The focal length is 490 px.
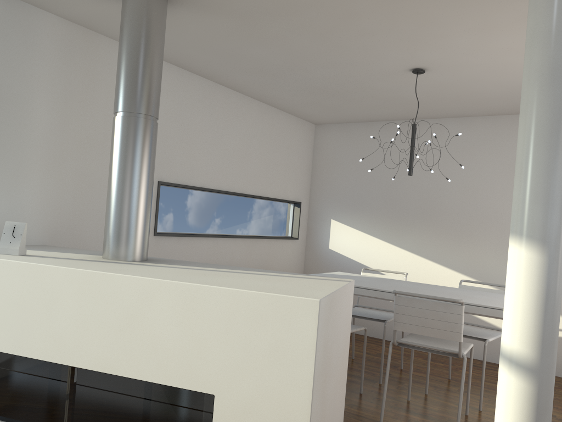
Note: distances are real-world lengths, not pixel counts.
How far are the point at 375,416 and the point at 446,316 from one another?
0.75 meters

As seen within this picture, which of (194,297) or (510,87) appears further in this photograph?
(510,87)

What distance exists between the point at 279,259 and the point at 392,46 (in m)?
2.60

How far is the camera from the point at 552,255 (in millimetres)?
1358

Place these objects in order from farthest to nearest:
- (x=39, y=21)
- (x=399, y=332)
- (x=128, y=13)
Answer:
(x=399, y=332) > (x=39, y=21) > (x=128, y=13)

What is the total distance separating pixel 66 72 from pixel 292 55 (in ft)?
4.65

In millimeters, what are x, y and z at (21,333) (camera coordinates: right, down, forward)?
(-1076, 456, 2018)

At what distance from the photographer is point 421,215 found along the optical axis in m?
4.72

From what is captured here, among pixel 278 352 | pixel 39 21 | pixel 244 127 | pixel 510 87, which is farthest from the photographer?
pixel 244 127

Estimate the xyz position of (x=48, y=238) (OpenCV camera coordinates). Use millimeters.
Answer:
(-1396, 90, 2916)

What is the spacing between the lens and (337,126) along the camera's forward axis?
5260 millimetres

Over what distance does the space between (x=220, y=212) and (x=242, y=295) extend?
2663mm

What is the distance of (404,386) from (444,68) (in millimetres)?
2208

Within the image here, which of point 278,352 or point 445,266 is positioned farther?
point 445,266

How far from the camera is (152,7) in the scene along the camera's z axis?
238 cm

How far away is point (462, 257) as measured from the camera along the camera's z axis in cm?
449

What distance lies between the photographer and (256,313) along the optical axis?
1710mm

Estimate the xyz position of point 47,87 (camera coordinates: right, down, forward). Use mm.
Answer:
(-1368, -800, 2851)

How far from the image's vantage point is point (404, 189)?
190 inches

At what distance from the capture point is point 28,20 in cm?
273

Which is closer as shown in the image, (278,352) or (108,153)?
(278,352)

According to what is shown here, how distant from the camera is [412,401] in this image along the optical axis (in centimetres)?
316

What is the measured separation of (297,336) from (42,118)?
2.11 metres
